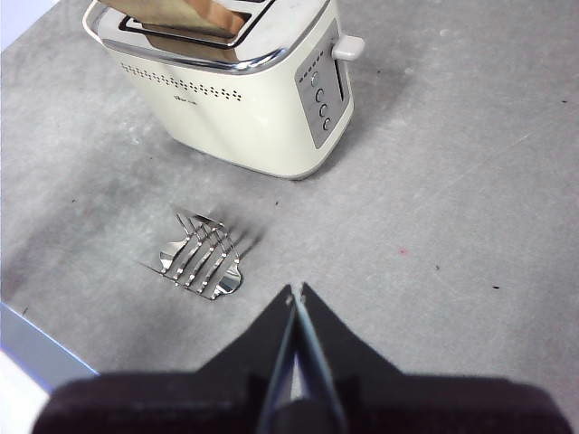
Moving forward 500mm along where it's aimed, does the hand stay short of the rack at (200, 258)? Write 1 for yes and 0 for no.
0
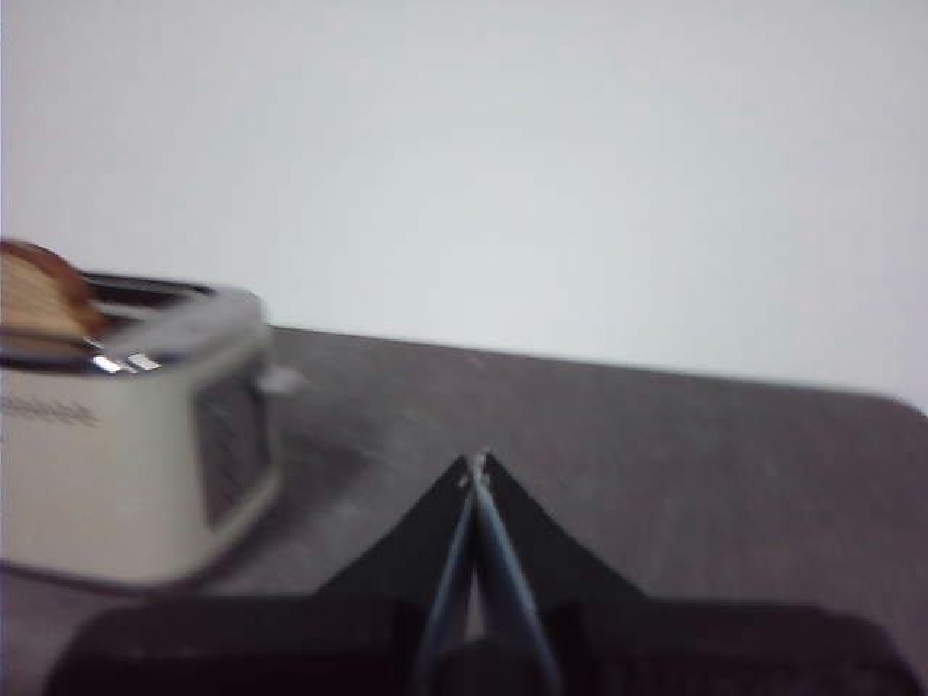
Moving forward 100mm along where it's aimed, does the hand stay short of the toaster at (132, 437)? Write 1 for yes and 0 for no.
1
